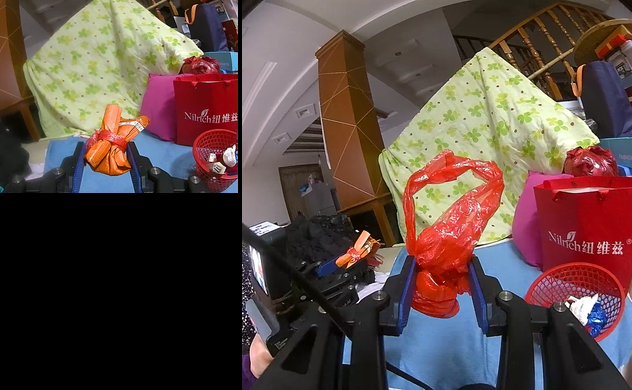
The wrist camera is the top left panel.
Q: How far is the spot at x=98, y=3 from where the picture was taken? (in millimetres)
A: 1168 millimetres.
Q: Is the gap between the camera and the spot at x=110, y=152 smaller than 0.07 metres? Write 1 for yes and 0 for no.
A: 0
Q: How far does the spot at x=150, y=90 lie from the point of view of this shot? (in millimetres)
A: 867 millimetres or so.
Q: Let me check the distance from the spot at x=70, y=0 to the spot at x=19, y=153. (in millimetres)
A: My estimate is 3608 millimetres.
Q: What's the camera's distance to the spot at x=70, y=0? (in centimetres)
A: Around 272.3 centimetres.
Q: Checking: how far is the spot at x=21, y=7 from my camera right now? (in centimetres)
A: Roughly 178.4 centimetres.
